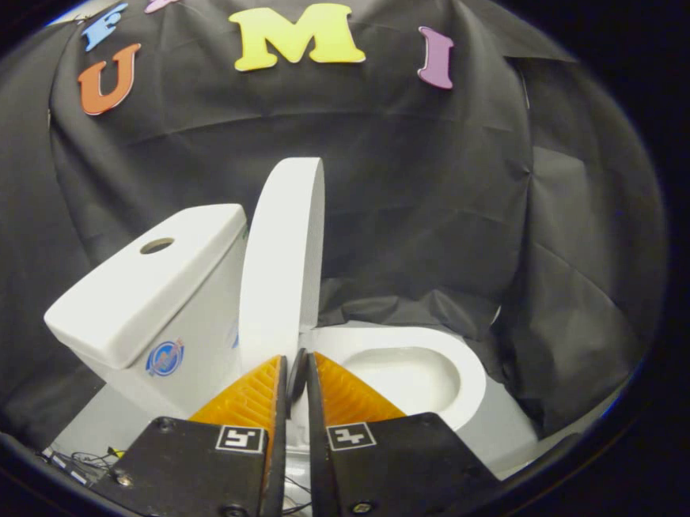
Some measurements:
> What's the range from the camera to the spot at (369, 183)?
The depth is 866 millimetres.
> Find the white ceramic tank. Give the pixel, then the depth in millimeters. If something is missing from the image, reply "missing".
(160, 301), 180 millimetres
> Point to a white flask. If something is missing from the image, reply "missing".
missing
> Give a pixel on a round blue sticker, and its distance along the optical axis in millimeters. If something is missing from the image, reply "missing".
(164, 359), 178 millimetres
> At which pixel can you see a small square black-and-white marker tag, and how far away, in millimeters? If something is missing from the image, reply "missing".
(240, 439), 56 millimetres
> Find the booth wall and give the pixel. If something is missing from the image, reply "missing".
(413, 190)
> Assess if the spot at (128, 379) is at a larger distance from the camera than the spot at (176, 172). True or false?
False.
